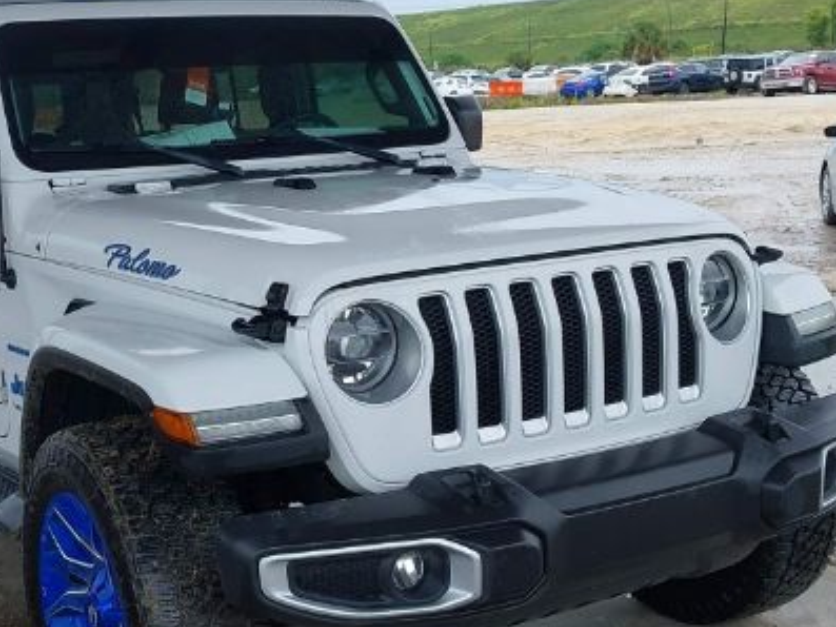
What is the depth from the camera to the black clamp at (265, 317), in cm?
303.9
